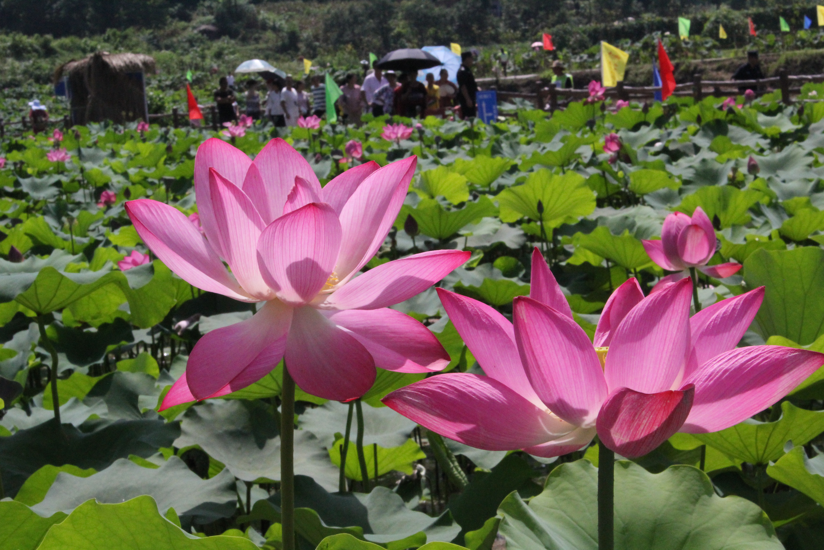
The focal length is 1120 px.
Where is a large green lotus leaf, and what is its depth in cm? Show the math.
Pixel: (147, 482)
Edge pixels: (49, 487), (236, 491)
Size in pixels = √((236 - 49)² + (491 - 487)²) = 187 px
Real size ≈ 18.9 cm
Distance from the camera = focal length · real size / size in pixels = 1120 · 18.9 / 187 = 113.2 cm
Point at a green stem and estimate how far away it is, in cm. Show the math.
Pixel: (53, 368)
Edge pixels: (41, 316), (60, 425)
Size in pixels = √((60 - 41)² + (425 - 316)²) = 111 px
Real size ≈ 13.5 cm
Distance from the camera = focal length · real size / size in pixels = 1120 · 13.5 / 111 = 136.2 cm
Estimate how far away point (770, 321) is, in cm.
131.0
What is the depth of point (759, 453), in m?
1.161
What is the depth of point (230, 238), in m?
0.883
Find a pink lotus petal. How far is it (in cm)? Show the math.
Pixel: (476, 412)
Edge pixels: (389, 394), (567, 432)
Size in pixels = √((567 - 389)² + (432 - 394)²) = 182 px
Real size ≈ 13.0 cm
Distance from the camera = focal length · real size / size in pixels = 1120 · 13.0 / 182 = 80.0 cm
